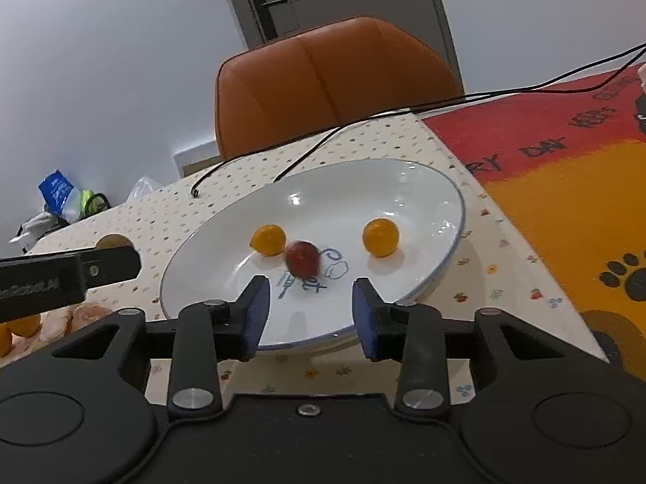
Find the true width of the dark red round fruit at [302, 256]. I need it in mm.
Best guess: 22 mm.

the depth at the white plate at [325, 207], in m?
Close to 0.327 m.

